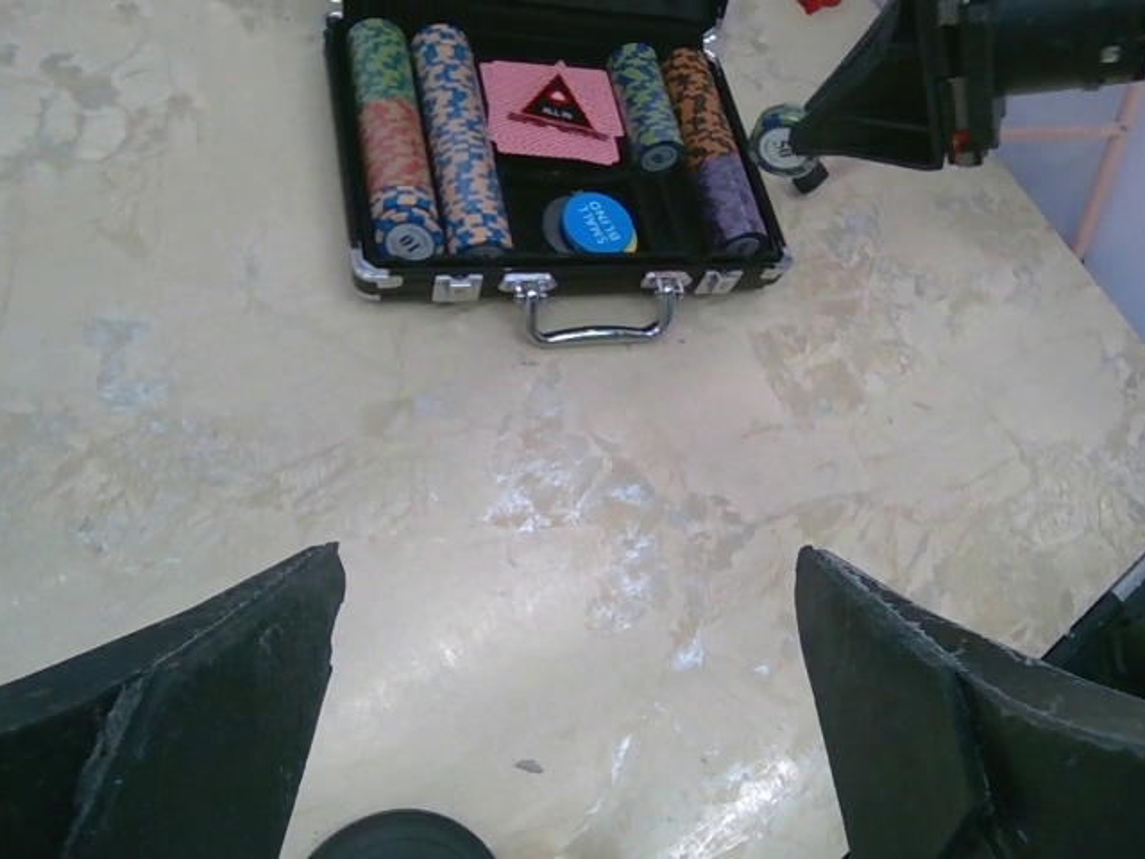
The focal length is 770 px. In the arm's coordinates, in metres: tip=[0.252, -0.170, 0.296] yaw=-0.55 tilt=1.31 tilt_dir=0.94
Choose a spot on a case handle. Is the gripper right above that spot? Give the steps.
Case handle: pixel (662, 281)
Where the gripper would land: (429, 715)
Error right in the image ≈ 0.120 m
Error up in the image ≈ 0.268 m
Image right, in the arm's axes = (cos(yaw), sin(yaw)) = (cos(-0.55), sin(-0.55)) = (0.853, -0.523)
Image up, in the arm's axes = (-sin(yaw), cos(yaw)) = (0.523, 0.853)
Move = error right × image right + error up × image up = 0.120 × (0.853, -0.523) + 0.268 × (0.523, 0.853) = (0.243, 0.166) m
Goal = tip + move = (0.252, -0.170) + (0.243, 0.166) = (0.495, -0.004) m
Distance to move = √(0.243² + 0.166²) = 0.294 m
Lined up (within 0.02 m)? 0.294 ≥ 0.02, so no
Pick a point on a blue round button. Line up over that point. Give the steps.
Blue round button: pixel (594, 219)
Where the gripper would land: (429, 715)
Error right in the image ≈ 0.076 m
Error up in the image ≈ 0.315 m
Image right, in the arm's axes = (cos(yaw), sin(yaw)) = (cos(-0.55), sin(-0.55)) = (0.853, -0.523)
Image up, in the arm's axes = (-sin(yaw), cos(yaw)) = (0.523, 0.853)
Move = error right × image right + error up × image up = 0.076 × (0.853, -0.523) + 0.315 × (0.523, 0.853) = (0.230, 0.229) m
Goal = tip + move = (0.252, -0.170) + (0.230, 0.229) = (0.482, 0.059) m
Distance to move = √(0.230² + 0.229²) = 0.325 m
Lined up before moving (within 0.02 m)? 0.325 ≥ 0.02, so no
